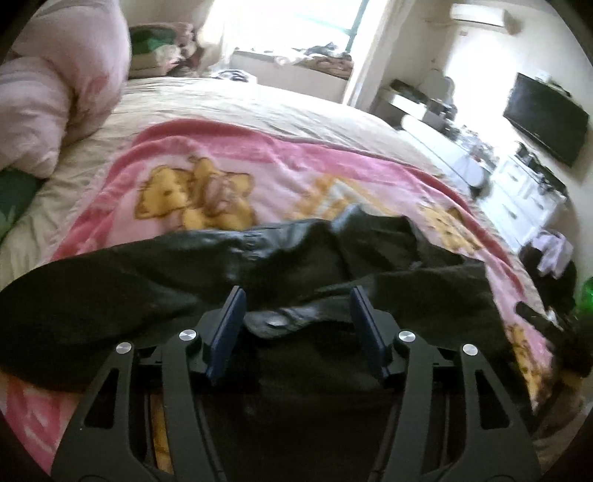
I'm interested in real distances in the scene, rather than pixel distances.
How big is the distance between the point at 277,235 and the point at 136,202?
22.6 centimetres

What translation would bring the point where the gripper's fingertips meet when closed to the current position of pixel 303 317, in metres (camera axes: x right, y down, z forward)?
(0.006, 0.035, 0.056)

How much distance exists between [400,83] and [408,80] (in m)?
0.155

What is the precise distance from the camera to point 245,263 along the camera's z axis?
22.5 cm

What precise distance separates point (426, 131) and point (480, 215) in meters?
1.450

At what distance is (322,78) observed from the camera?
2.183m

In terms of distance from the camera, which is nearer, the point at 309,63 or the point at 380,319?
the point at 380,319

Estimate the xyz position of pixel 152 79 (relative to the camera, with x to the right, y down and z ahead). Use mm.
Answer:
(-944, -1029, 1009)

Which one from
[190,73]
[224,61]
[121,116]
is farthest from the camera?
[224,61]

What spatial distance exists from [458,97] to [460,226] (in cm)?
218.5

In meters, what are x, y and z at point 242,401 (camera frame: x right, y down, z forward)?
(-0.041, 0.127, 0.139)

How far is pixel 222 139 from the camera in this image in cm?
47.9

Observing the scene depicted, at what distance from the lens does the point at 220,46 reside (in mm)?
1592

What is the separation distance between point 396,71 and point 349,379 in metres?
3.104

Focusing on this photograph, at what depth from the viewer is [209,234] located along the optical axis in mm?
245

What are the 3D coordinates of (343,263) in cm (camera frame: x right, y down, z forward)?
(6.0, 3.4, 28.4)

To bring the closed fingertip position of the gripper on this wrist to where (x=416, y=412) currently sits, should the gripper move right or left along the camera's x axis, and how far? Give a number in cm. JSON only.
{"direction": "right", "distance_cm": 3.1}

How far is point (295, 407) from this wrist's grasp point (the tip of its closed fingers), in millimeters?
98

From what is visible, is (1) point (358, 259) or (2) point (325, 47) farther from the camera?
(2) point (325, 47)

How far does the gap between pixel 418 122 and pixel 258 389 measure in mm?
2365

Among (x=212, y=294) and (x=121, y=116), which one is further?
(x=121, y=116)

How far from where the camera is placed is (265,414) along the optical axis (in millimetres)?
135

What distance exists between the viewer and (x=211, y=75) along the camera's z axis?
1.677 m

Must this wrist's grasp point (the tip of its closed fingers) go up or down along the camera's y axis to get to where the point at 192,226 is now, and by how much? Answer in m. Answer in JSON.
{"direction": "up", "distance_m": 0.048}

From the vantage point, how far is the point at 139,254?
8.01 inches

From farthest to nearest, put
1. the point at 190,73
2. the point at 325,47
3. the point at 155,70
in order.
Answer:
the point at 325,47 > the point at 190,73 > the point at 155,70

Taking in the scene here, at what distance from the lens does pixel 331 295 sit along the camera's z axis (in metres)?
0.221
